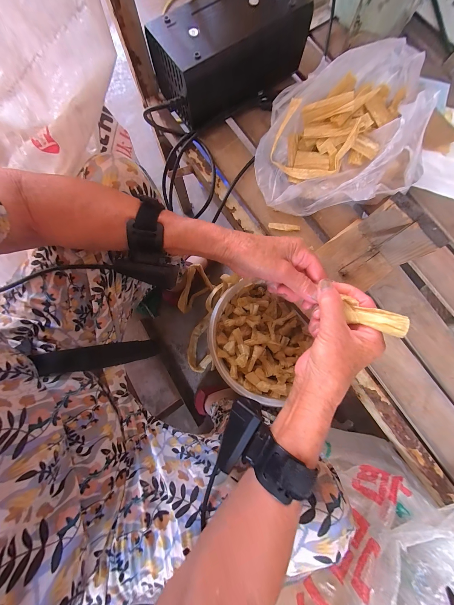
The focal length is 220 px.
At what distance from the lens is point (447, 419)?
0.292m

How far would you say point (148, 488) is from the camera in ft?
0.857

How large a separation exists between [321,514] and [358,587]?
0.110 m

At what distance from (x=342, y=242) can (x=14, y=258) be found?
48.3 cm

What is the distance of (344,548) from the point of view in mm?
210

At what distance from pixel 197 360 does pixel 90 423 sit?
16.32 inches

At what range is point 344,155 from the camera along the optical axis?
12.03 inches

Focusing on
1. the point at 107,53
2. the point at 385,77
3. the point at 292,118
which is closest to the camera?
the point at 107,53

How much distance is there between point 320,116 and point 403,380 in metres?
0.372

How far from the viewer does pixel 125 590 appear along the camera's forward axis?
0.775 ft

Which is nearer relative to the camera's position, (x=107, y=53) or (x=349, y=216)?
(x=107, y=53)

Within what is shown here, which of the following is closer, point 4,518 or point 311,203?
point 4,518

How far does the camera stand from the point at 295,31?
32.0 cm

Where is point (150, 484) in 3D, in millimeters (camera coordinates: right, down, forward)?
(-90, 215, 265)

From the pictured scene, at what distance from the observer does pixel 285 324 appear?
18.95 inches

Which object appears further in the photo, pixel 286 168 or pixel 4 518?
pixel 286 168

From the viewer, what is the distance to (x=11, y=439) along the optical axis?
174mm

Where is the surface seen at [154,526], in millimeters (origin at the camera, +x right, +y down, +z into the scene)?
(-78, 243, 243)

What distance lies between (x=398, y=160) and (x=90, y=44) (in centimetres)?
39.5

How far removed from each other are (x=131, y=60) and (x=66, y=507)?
56.5cm

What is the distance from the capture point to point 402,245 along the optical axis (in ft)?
0.900

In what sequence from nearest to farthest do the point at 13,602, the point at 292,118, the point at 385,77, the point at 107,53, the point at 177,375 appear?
the point at 13,602
the point at 107,53
the point at 292,118
the point at 385,77
the point at 177,375

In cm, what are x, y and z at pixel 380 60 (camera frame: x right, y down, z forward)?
(21.7, -34.2, 31.6)
